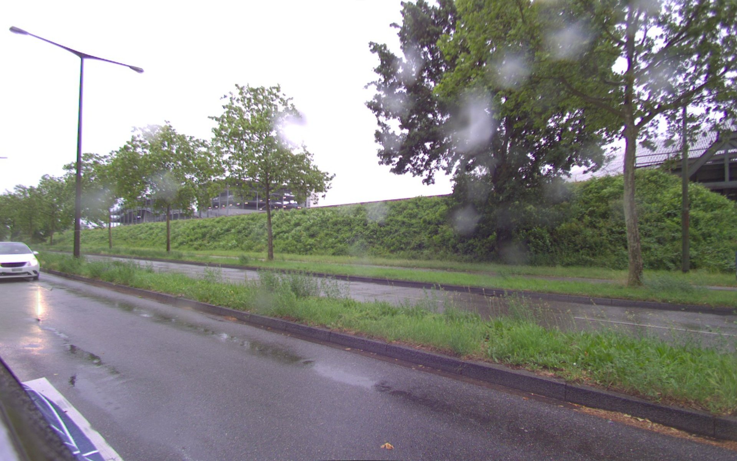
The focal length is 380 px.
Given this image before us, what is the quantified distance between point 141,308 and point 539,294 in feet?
36.3

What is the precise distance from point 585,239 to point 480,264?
6165mm

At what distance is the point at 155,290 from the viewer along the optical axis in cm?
965

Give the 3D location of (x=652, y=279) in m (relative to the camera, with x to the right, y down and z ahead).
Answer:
(7.86, 1.33, 10.40)

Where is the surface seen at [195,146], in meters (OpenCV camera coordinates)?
(-15.23, -7.36, 34.88)

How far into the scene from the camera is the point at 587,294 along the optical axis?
10531mm

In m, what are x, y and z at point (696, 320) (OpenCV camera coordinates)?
(7.81, 2.07, 8.96)

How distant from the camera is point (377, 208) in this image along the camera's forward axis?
39319 millimetres

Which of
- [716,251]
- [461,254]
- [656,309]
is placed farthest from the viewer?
[461,254]

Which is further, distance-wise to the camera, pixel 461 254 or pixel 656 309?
pixel 461 254

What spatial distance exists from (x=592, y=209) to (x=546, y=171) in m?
4.12

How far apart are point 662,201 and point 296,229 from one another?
33.6m

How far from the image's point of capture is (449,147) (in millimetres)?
19846

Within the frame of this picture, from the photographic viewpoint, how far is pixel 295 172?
21965 millimetres

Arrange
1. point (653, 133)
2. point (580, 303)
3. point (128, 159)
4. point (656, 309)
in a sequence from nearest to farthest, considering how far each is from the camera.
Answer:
point (656, 309) < point (580, 303) < point (653, 133) < point (128, 159)

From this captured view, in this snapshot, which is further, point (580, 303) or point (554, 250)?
point (554, 250)

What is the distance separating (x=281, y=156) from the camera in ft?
71.0

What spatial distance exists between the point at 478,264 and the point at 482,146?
7.46 meters

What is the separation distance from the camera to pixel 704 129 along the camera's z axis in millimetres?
13473

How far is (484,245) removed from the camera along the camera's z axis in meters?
27.2

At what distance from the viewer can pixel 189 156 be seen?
33.3 m

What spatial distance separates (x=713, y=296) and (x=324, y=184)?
20012mm

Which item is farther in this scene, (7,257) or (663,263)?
(663,263)
